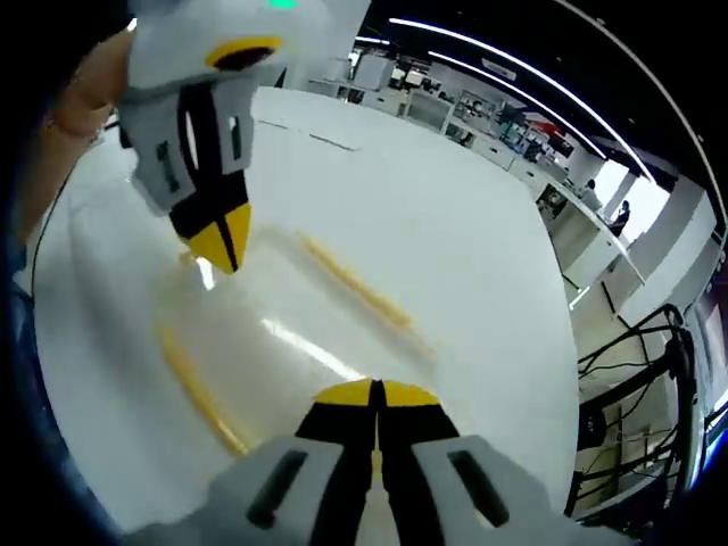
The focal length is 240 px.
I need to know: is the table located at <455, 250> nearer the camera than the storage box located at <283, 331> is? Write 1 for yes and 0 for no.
0
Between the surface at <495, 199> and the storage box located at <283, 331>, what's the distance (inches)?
Approximately 19.9 inches.
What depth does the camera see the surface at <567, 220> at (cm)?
About 240.0 centimeters.
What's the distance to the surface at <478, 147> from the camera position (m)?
That's 1.818 meters.
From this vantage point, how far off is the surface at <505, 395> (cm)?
About 16.1 centimeters from the camera.
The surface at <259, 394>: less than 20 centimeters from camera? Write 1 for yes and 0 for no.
1
